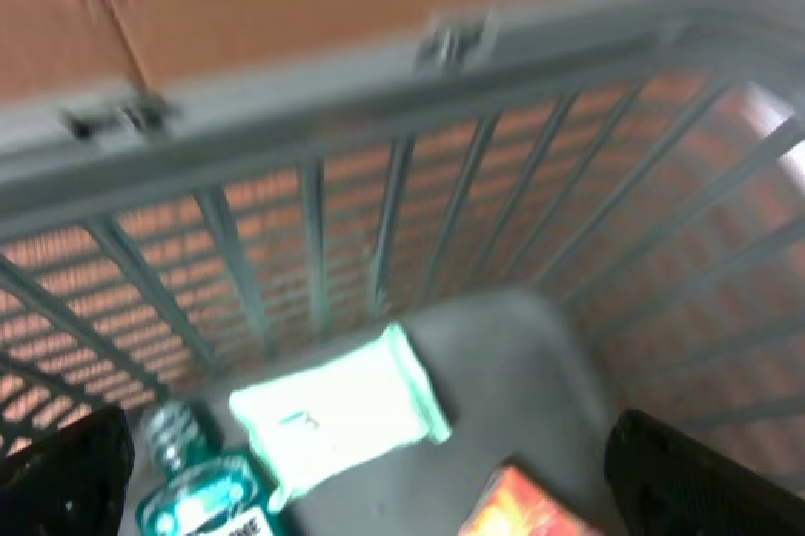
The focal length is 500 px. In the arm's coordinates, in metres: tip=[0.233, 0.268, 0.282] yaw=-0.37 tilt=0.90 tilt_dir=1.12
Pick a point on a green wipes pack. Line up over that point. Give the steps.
Green wipes pack: pixel (354, 407)
Spot straight below the gripper: (320, 474)
Gap right in the image: about 0.018 m
Gap up in the image: about 0.039 m
Image right, in the arm's axes = (cos(yaw), sin(yaw)) = (cos(-0.37), sin(-0.37)) = (0.932, -0.362)
Image up, in the arm's axes = (-sin(yaw), cos(yaw)) = (0.362, 0.932)
Move = gap right * image right + gap up * image up = 0.018 * (0.932, -0.362) + 0.039 * (0.362, 0.932) = (0.031, 0.030) m
Target = tip + move = (0.233, 0.268) + (0.031, 0.030) = (0.264, 0.298) m
Distance to move = sqrt(0.031^2 + 0.030^2) = 0.043 m
Lined up to begin with (within 0.02 m)? 0.043 >= 0.02, so no
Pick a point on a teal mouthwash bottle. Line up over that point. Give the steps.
Teal mouthwash bottle: pixel (211, 499)
Spot straight below the gripper: (320, 474)
Gap right in the image: about -0.063 m
Gap up in the image: about -0.015 m
Image right, in the arm's axes = (cos(yaw), sin(yaw)) = (cos(-0.37), sin(-0.37)) = (0.932, -0.362)
Image up, in the arm's axes = (-sin(yaw), cos(yaw)) = (0.362, 0.932)
Move = gap right * image right + gap up * image up = -0.063 * (0.932, -0.362) + (-0.015) * (0.362, 0.932) = (-0.064, 0.009) m
Target = tip + move = (0.233, 0.268) + (-0.064, 0.009) = (0.169, 0.277) m
Distance to move = sqrt((-0.064)^2 + 0.009^2) = 0.065 m
Lined up to begin with (within 0.02 m)? 0.065 >= 0.02, so no
